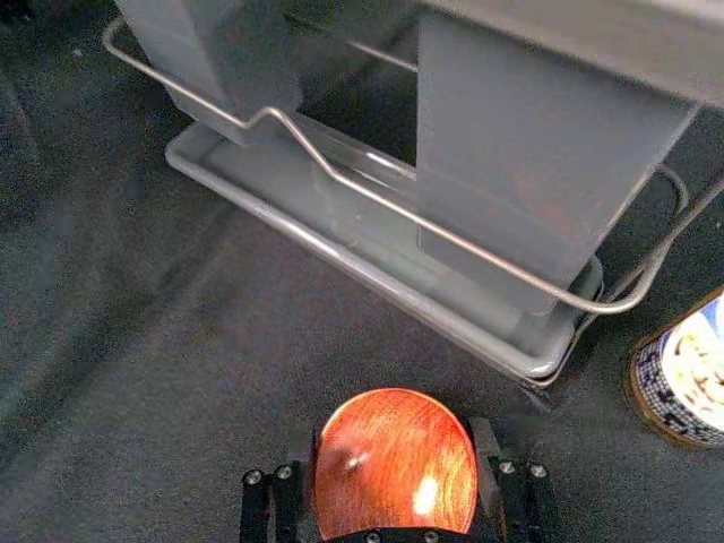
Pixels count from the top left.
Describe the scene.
A black gripper holds a glossy reddish-orange round object with a wood-like grain above a dark cloth surface. Behind it is a metal wire rack with a long grey tray and upright grey panels. A cylindrical container with a patterned label is partly visible at the right edge.
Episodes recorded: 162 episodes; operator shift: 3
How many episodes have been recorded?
162 episodes
How far does the point at x=533, y=32 sit from the bowl located at x=396, y=464? A rough figure will do.
I'd say 135mm.
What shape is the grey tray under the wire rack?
A long rectangle with rounded corners
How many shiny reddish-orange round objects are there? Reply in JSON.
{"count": 1}
